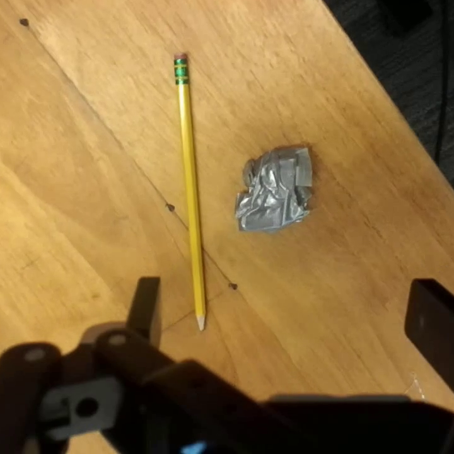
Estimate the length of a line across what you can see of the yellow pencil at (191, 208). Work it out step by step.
Real size ≈ 18.4 cm
Edges: (180, 53), (201, 330)
Size in pixels = sqrt((201 - 180)^2 + (330 - 53)^2) = 278 px
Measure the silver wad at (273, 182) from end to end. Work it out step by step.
Real size ≈ 4.8 cm
Edges: (273, 150), (273, 231)
Size in pixels = 231 - 150 = 81 px
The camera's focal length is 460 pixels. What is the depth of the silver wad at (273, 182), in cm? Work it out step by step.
Depth = focal length * real size / size in pixels = 460 * 4.8 / 81 = 27.3 cm
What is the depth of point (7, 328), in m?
0.365
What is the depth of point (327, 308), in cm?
30.9
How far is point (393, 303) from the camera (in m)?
0.299
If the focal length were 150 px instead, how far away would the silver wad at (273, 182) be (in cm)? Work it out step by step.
Depth = focal length * real size / size in pixels = 150 * 4.8 / 81 = 8.9 cm
